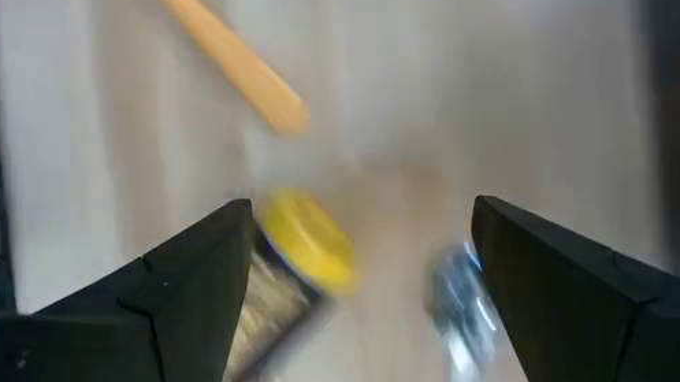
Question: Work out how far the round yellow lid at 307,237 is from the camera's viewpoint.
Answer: about 15.9 cm

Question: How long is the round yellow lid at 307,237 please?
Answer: about 4.5 cm

